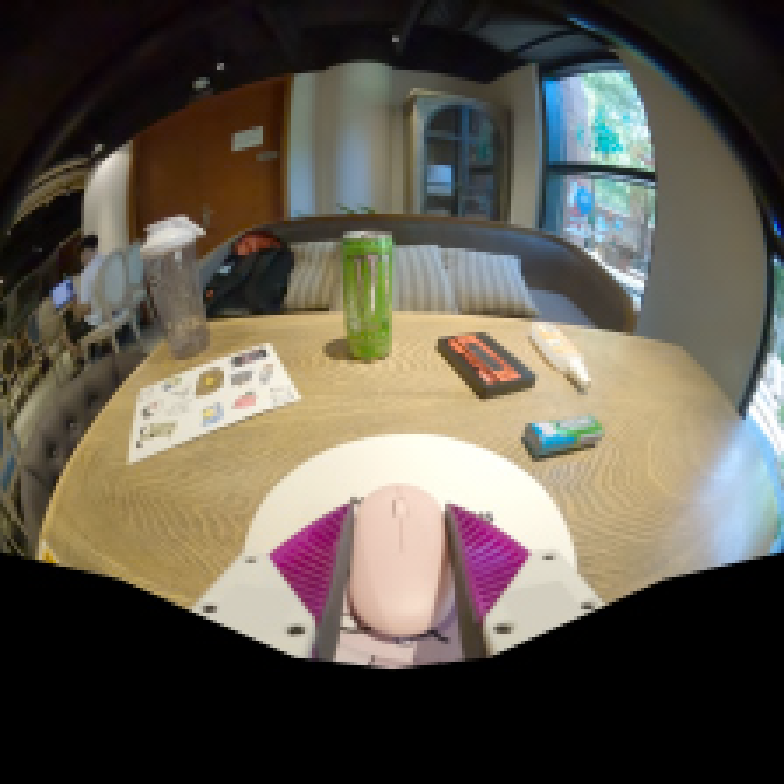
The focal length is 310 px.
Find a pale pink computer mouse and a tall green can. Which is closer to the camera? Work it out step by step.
Pale pink computer mouse: at (400, 582), depth ≈ 12.5 cm
Tall green can: at (365, 253), depth ≈ 29.6 cm
Comparison: 12.5 < 29.6
Answer: pale pink computer mouse
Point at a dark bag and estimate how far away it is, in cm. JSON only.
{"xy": [253, 285], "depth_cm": 102.7}
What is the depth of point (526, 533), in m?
0.19
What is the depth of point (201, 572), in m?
0.15
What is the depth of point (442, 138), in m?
1.81
